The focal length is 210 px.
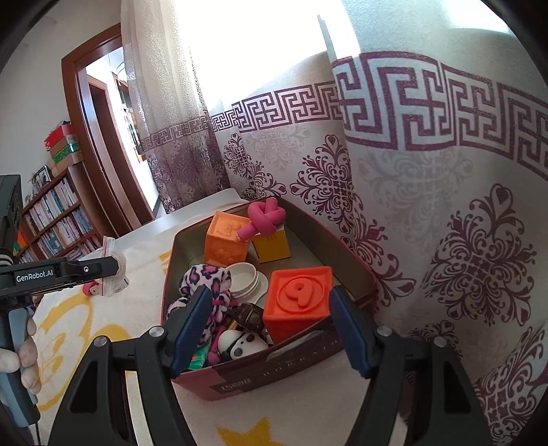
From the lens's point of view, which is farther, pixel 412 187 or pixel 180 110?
pixel 180 110

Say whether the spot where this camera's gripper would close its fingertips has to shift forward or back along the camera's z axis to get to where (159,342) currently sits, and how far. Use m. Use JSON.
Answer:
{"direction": "back", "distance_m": 0.064}

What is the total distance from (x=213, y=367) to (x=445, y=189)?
180mm

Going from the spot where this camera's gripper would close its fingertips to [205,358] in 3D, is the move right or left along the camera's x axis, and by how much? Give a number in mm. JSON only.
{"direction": "left", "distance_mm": 57}

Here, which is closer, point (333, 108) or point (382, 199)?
point (382, 199)

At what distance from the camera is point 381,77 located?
0.06 meters

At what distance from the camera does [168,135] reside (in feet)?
1.74

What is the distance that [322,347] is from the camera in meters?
0.14

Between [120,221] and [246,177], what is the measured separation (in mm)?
1369

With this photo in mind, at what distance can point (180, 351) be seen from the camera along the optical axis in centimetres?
6.7

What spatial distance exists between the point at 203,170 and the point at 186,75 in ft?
1.10

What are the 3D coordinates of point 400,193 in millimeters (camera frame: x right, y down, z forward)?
(69, -21, 94)

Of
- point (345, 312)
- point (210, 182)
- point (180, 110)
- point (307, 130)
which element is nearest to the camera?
point (345, 312)

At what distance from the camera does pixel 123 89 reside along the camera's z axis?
7.684 feet

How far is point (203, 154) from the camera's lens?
0.62 m

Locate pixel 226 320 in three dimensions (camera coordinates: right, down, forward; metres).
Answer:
(-0.042, 0.085, 0.192)

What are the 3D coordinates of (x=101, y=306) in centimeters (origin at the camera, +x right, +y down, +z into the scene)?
(-31.9, 13.6, 28.5)

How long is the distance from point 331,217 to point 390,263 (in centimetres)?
19.5

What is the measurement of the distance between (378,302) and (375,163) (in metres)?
0.11

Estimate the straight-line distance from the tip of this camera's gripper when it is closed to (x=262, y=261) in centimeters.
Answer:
15.3

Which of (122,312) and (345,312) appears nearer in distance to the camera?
(345,312)

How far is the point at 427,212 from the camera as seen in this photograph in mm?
92

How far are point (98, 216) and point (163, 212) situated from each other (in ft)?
5.41

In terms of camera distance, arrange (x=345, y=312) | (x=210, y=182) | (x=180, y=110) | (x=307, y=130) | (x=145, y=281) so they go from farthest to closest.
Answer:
(x=210, y=182) > (x=180, y=110) > (x=145, y=281) > (x=307, y=130) > (x=345, y=312)

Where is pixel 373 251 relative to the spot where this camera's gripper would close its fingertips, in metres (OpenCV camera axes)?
(0.072, -0.024, 0.007)

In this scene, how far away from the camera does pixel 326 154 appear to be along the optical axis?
257mm

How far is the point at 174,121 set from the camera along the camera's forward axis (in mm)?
523
